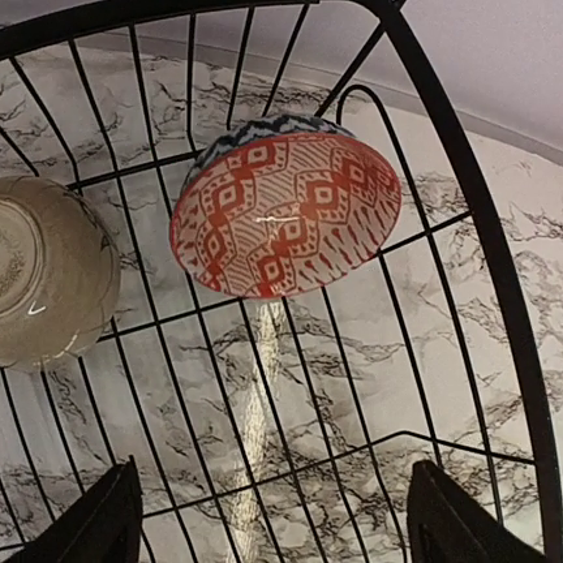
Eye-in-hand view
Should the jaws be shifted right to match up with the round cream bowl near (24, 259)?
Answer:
No
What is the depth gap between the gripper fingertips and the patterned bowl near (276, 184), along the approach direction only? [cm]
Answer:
I'd say 11.5 centimeters.
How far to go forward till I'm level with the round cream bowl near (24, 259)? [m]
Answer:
Around 0.108 meters forward.
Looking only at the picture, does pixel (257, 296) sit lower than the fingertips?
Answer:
No.
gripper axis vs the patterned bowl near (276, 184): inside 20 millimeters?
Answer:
No
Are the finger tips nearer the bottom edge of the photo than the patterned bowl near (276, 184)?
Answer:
Yes.
